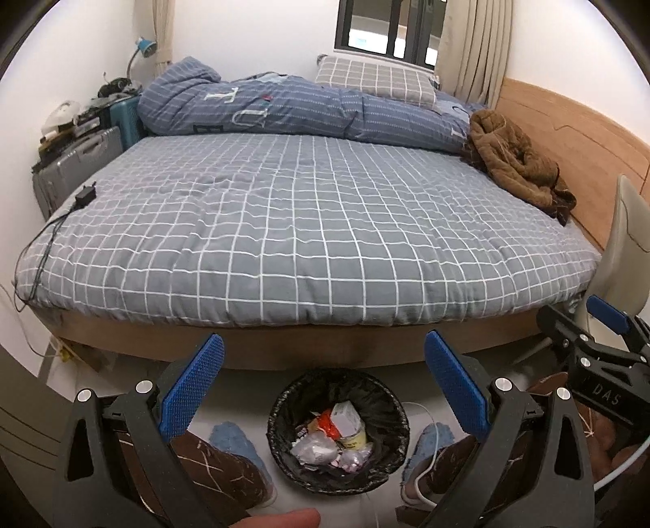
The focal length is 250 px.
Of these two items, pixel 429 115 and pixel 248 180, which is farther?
pixel 429 115

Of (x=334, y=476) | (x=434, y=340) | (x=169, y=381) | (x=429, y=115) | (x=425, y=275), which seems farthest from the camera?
(x=429, y=115)

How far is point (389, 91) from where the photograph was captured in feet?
3.07

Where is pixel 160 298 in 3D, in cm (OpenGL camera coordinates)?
(-24.1, -4.7, -31.3)

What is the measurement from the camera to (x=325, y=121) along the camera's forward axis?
889 mm

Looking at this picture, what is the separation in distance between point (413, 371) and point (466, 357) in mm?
792

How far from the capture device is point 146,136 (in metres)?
0.91

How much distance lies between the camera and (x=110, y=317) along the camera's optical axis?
312mm

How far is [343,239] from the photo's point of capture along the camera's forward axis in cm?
39.6

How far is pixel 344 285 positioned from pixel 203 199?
0.35 metres

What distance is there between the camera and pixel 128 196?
45.9 cm

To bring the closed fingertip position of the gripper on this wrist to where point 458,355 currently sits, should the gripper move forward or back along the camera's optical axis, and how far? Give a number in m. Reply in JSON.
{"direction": "back", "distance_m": 0.046}

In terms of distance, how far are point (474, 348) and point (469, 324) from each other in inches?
6.45

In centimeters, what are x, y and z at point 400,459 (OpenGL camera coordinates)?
(14.8, -36.9, -35.5)

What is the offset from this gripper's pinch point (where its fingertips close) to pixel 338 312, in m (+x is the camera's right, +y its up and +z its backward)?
(0.022, -0.029, -0.213)

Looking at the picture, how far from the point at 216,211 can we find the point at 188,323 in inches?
8.51

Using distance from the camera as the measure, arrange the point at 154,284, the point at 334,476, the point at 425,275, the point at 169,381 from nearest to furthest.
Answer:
1. the point at 169,381
2. the point at 154,284
3. the point at 425,275
4. the point at 334,476

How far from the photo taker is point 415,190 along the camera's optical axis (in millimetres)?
605

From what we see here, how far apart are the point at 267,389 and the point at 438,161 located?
1092mm

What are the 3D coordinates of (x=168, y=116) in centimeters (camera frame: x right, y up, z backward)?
(-70.9, 69.3, -83.4)

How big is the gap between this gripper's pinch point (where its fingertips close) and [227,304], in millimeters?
233

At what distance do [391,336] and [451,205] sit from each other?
0.38 meters

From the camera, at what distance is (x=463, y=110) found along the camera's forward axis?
101.4 cm

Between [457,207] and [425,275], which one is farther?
[457,207]

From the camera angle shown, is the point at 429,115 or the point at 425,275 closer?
the point at 425,275

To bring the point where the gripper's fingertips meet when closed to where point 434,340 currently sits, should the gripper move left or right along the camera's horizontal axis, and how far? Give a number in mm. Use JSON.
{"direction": "right", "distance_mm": 50}

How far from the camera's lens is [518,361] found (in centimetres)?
75.7
